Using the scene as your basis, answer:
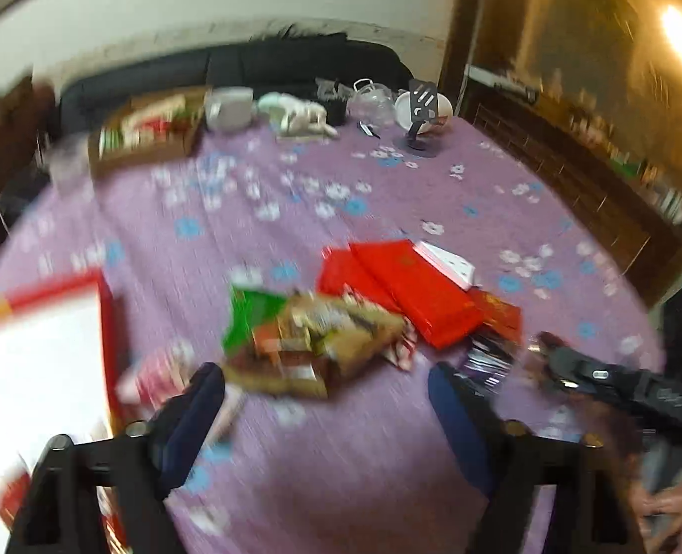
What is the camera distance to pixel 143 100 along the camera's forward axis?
0.50 meters

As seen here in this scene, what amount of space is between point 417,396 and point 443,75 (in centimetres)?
176.9

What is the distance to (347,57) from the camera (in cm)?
125.6

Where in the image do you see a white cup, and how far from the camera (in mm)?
[229,108], 421 mm

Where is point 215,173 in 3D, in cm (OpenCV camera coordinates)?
(-15.8, -13.3, 35.3)

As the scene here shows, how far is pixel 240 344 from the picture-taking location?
7.44 inches

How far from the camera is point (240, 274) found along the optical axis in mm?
252

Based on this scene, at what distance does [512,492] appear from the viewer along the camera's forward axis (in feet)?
0.16

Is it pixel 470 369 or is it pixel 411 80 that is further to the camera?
pixel 411 80

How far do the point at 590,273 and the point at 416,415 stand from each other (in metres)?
0.33

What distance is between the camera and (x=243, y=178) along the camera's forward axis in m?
0.35

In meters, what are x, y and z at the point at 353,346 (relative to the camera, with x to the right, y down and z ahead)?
(0.007, 0.040, 0.174)

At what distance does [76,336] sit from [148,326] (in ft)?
0.22

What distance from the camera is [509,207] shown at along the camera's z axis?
1.291 feet

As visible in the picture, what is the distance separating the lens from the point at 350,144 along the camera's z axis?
46.6cm

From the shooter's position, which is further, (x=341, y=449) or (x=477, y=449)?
(x=341, y=449)

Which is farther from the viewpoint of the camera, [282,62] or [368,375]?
[282,62]

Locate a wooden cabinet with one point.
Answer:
[590,165]

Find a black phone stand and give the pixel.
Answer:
(421, 111)

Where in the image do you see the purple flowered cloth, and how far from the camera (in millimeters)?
(341, 454), 164 millimeters

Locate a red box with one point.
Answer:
(28, 354)

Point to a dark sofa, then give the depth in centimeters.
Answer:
(266, 66), 114.8 centimeters
